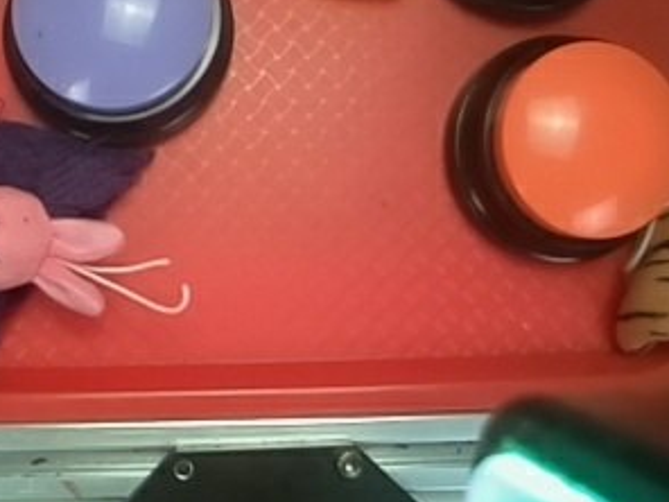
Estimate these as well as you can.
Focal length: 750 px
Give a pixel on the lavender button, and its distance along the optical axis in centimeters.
(114, 12), 25.0 cm
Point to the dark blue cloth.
(46, 175)
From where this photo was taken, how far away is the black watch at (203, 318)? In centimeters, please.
This photo doesn't show any black watch.
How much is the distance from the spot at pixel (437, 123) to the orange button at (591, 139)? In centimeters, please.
5.7 cm.
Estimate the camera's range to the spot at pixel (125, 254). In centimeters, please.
27.9 cm.
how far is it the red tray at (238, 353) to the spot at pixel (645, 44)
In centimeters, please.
20.8 cm.
